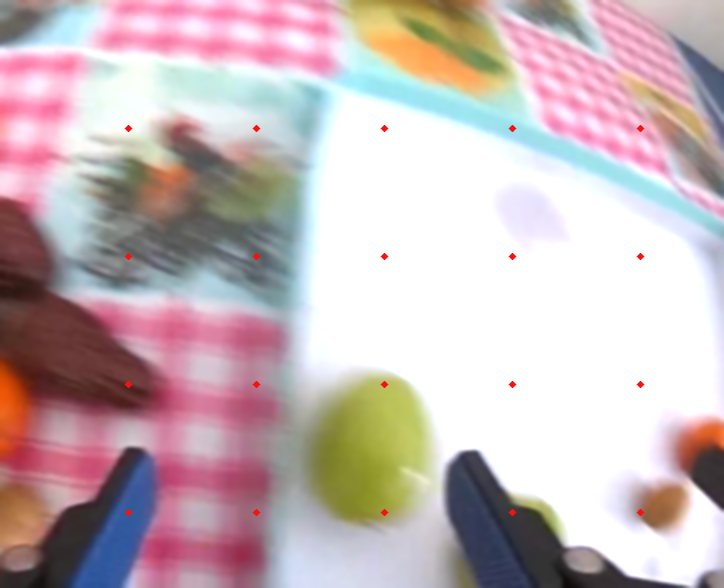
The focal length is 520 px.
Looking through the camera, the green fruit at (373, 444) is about 14.7 cm away.
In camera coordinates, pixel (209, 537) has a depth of 15.4 cm.
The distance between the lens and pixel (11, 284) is 14.2 cm.
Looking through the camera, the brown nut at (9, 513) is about 11.8 cm away.
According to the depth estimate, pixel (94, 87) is 19.5 cm from the camera.
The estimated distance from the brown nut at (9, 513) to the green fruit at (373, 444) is 11.4 cm.
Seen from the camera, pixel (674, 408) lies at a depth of 24.1 cm.
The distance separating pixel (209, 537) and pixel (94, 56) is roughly 21.2 cm.
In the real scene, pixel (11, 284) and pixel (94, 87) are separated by 10.4 cm, point to point.
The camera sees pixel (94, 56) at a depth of 19.9 cm.
